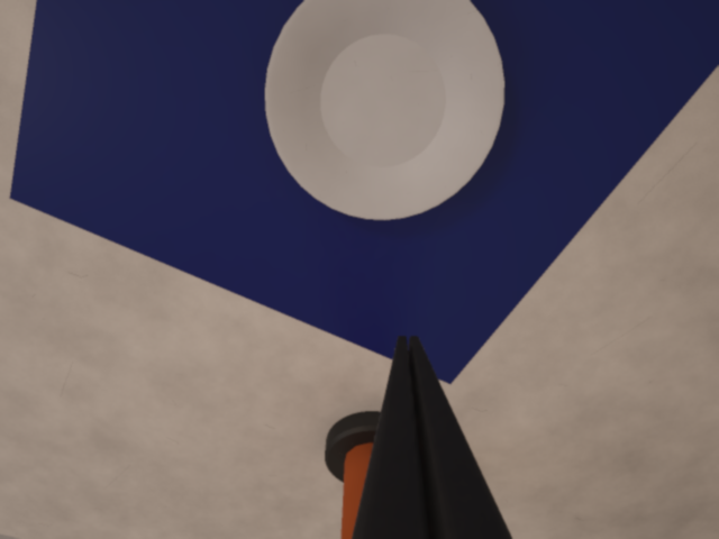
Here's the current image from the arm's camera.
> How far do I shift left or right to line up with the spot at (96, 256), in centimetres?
left: 22.0 cm
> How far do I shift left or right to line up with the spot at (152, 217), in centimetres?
left: 16.9 cm
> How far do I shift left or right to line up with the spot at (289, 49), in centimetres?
left: 5.8 cm
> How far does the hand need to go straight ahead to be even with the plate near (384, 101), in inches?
7.8 in
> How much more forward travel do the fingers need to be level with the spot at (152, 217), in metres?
0.198 m
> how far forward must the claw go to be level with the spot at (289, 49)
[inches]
7.2 in
